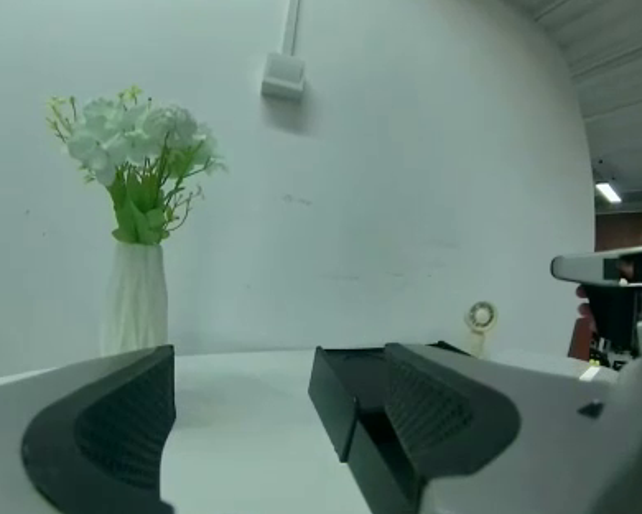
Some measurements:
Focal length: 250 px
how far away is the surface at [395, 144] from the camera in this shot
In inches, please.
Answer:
22.8
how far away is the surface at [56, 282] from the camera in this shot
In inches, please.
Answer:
13.6
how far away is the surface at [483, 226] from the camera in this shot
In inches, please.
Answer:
27.7
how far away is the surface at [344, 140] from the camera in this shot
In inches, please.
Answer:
20.9
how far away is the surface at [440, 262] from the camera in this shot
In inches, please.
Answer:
25.5
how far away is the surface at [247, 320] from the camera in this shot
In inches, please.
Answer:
19.2
